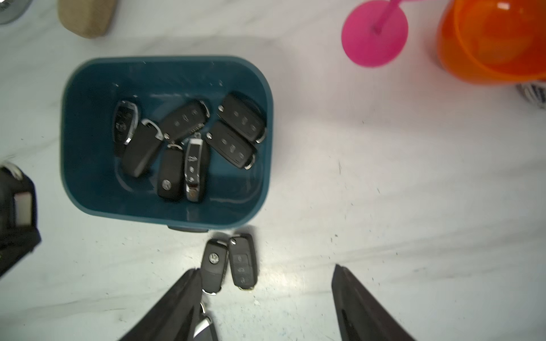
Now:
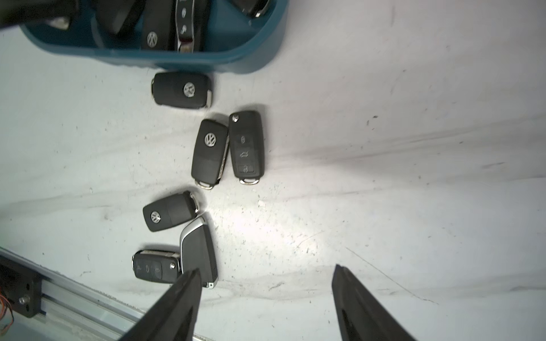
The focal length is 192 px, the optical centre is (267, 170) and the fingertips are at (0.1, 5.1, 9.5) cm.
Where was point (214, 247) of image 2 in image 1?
[219, 340]
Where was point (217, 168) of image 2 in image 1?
[219, 280]
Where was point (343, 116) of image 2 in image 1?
[314, 234]
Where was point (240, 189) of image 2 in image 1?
[239, 291]
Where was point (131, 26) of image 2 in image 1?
[148, 169]
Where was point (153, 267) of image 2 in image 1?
out of view
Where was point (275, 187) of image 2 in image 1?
[267, 289]
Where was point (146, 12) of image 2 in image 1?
[161, 165]
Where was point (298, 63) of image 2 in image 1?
[277, 197]
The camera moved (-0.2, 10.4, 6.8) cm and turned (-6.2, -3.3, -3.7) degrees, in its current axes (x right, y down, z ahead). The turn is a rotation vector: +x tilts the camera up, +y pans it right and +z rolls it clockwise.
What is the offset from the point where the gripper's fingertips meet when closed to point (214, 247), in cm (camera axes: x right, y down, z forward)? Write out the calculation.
Match in image 1: (219, 340)
Lens distortion: small, but non-square pixels can throw off triangulation
Depth ≈ 22.6 cm
Right of the camera ≈ -6.3 cm
Down from the camera ≈ 8.4 cm
From the fingertips = (right, down, depth) − fingertips = (-6.3, 8.4, 22.6) − (0.1, 5.1, 9.5) = (-6.4, 3.3, 13.1) cm
Between the fingers? no
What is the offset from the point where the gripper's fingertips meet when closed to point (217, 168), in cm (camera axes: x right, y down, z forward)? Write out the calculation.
Match in image 1: (219, 280)
Lens distortion: small, but non-square pixels can throw off triangulation
Depth ≈ 19.8 cm
Right of the camera = (x − centre x) × depth ÷ focal length = (217 − 267) × 19.8 ÷ 192 = -5.2 cm
Down from the camera = (y − centre y) × depth ÷ focal length = (168 − 170) × 19.8 ÷ 192 = -0.2 cm
From the fingertips = (right, down, depth) − fingertips = (-5.2, -0.2, 19.8) − (0.1, 5.1, 9.5) = (-5.3, -5.3, 10.3) cm
Between the fingers? no
